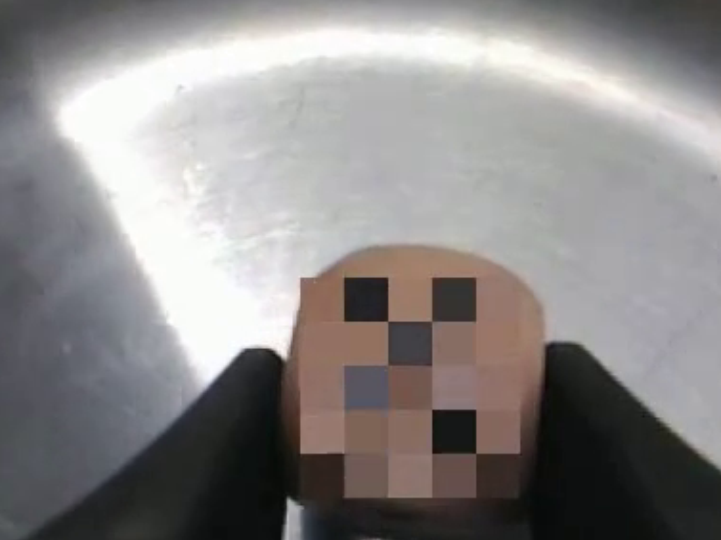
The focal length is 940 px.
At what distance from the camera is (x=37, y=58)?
173mm

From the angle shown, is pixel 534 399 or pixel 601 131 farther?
pixel 601 131

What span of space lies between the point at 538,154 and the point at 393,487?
0.079 meters

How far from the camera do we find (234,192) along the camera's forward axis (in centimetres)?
16.6

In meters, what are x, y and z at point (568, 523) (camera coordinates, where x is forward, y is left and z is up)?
(0.102, -0.022, -0.027)

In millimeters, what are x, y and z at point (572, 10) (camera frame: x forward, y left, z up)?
(167, -38, 47)

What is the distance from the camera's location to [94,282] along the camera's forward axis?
0.163 metres

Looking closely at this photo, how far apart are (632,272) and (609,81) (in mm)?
35

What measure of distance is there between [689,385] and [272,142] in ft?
0.268

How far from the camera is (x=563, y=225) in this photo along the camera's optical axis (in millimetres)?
162

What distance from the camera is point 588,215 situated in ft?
0.532

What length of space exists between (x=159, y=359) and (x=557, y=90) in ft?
0.274

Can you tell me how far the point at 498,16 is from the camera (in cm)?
16.9

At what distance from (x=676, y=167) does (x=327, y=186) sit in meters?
0.061

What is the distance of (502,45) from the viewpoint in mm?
169

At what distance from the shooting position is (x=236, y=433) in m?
0.093

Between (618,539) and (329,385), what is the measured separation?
3.7 centimetres

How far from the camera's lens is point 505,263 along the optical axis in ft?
0.521

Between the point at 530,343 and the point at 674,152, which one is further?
the point at 674,152

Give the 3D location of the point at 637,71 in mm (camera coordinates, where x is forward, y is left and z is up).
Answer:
(165, -49, 35)

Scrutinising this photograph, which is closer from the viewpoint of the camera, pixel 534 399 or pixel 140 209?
pixel 534 399
